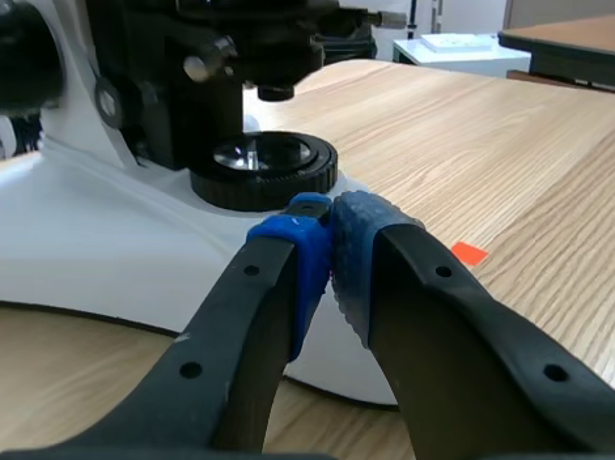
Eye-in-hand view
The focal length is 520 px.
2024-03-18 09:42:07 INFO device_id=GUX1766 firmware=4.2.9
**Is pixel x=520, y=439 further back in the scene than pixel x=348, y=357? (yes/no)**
No

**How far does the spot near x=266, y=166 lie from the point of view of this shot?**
The depth is 8.3 inches.

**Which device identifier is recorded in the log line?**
GUX1766

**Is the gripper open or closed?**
The gripper is closed, with its fingertips pressed together.

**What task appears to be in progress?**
Possibly handling or operating a microscope.

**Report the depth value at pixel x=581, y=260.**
That's 11.8 inches.

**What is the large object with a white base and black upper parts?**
It appears to be a microscope.

